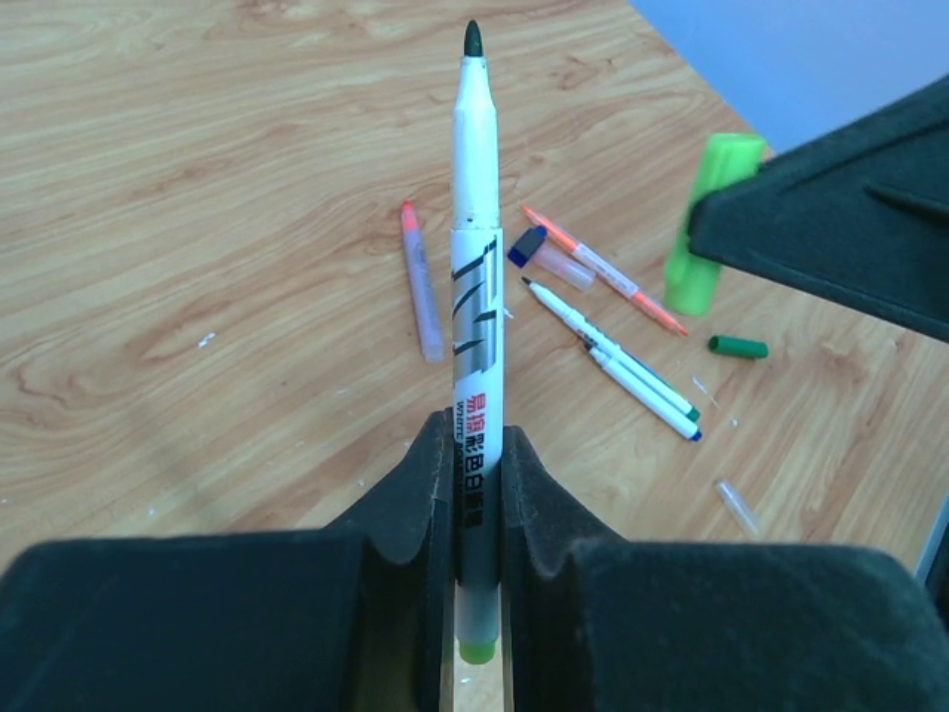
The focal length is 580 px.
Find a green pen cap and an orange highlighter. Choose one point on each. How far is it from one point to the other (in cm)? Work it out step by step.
Green pen cap: at (719, 344), depth ≈ 38.3 cm
Orange highlighter: at (584, 255), depth ≈ 37.5 cm
Offset in the image plane ≈ 10.8 cm
Depth offset = 38.3 − 37.5 = 0.8 cm
Total distance = √(offset in the image plane² + depth offset²) = √(10.8² + 0.8²) = 10.8 cm
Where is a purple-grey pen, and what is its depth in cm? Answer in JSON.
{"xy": [426, 312], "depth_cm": 30.8}
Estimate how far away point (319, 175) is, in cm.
33.6
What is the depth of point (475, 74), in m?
0.099
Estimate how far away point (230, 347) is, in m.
0.271
